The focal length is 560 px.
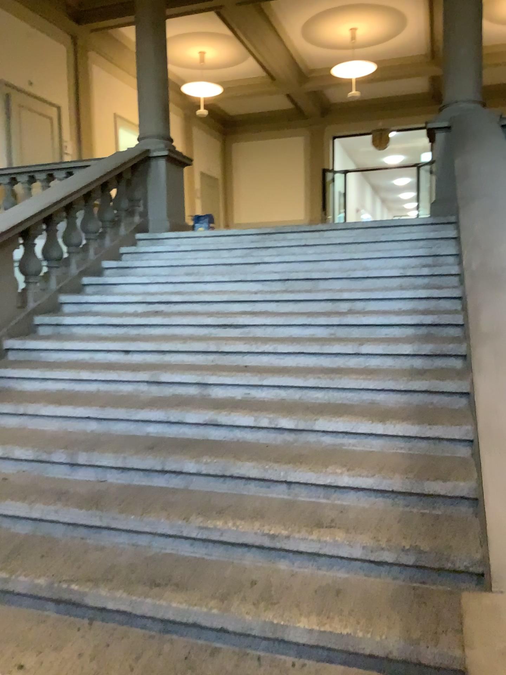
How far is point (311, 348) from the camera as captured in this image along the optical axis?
11.6 ft

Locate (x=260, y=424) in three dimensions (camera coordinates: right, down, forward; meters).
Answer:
(0.05, 0.50, 2.98)

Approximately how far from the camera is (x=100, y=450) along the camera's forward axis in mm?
2980

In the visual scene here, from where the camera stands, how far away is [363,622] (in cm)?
191

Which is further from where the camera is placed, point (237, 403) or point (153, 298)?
point (153, 298)

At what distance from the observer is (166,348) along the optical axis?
12.6ft

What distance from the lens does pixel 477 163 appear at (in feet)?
11.4

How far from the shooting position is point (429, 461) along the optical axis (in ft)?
8.38

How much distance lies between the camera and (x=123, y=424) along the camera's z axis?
3170 millimetres

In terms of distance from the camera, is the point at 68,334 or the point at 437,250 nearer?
the point at 68,334

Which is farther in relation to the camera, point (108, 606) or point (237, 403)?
point (237, 403)

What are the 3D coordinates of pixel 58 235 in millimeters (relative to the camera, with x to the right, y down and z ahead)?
(-1661, -817, 4820)

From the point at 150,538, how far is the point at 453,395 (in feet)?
5.41

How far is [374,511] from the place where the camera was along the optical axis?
233 centimetres

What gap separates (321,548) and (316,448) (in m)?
0.64

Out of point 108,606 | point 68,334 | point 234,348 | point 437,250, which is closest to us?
point 108,606

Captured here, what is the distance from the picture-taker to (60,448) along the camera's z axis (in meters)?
3.03

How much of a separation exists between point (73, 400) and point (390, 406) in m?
1.88

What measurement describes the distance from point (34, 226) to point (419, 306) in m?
3.05

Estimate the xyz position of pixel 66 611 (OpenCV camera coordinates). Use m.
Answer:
(-0.73, 1.10, 2.19)

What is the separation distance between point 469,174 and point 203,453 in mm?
2364

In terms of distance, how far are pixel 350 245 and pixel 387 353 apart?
1.82 meters

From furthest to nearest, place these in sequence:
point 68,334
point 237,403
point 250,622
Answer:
point 68,334
point 237,403
point 250,622
